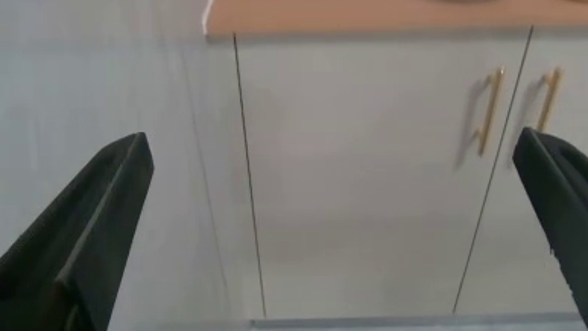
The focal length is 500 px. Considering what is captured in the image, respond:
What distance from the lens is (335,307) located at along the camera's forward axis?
3.244 ft

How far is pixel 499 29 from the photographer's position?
0.62 m

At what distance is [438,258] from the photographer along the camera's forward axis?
905mm

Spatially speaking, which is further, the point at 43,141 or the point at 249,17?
the point at 249,17

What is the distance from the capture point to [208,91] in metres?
0.62

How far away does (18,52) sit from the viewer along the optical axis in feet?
0.73

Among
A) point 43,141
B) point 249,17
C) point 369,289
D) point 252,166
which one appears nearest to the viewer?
point 43,141

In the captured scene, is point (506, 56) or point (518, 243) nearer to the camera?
point (506, 56)

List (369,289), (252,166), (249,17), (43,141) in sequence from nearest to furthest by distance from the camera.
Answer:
(43,141) < (249,17) < (252,166) < (369,289)

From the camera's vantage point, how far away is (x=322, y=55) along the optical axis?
0.64m

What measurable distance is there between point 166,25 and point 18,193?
10.51 inches

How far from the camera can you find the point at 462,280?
3.102ft

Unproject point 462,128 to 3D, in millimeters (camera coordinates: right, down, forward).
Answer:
(248, -55, 724)

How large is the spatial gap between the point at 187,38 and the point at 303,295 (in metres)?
0.60

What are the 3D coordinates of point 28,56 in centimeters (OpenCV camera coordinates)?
(-12.2, -5.0, 22.8)

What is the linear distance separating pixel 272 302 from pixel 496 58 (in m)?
0.60

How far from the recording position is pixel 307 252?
0.88 metres

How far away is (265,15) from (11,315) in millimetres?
569

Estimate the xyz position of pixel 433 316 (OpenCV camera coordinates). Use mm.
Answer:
(290, 313, 1017)

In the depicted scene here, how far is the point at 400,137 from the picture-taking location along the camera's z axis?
0.73 meters

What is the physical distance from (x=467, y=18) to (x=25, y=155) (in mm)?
531

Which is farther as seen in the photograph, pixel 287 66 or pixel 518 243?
pixel 518 243

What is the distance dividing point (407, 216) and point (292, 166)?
227 millimetres
